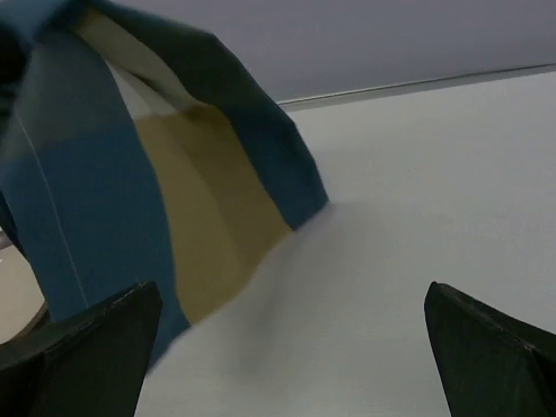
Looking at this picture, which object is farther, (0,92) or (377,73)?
(377,73)

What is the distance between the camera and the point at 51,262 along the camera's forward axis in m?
0.253

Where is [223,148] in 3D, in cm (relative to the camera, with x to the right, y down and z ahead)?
(-5.2, -5.8, 43.6)

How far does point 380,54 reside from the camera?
66.1cm

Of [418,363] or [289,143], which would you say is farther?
[289,143]

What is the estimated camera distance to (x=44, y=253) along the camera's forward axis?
250 millimetres

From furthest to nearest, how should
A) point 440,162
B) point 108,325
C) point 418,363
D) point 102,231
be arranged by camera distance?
point 440,162
point 418,363
point 102,231
point 108,325

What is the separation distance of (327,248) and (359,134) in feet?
0.638

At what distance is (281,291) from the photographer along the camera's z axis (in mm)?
501

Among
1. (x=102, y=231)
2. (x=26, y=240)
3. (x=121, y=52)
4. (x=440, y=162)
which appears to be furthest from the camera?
(x=440, y=162)

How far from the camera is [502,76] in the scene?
2.108 feet

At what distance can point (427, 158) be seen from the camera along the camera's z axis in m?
0.568

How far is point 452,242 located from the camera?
19.04 inches

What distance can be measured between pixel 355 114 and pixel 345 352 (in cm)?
36.0

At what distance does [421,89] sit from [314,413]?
48.6 cm

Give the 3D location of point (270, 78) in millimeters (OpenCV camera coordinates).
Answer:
(-12, -206, 715)

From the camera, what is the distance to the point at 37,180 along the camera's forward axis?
9.58 inches

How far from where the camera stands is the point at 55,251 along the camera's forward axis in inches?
9.97

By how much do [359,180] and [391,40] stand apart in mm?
223

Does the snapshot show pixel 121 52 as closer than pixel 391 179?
Yes

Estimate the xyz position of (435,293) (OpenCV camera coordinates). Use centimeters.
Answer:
(4.9, 2.6, 13.5)

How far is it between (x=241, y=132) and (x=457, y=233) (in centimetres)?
26.1

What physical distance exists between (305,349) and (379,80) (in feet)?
1.454
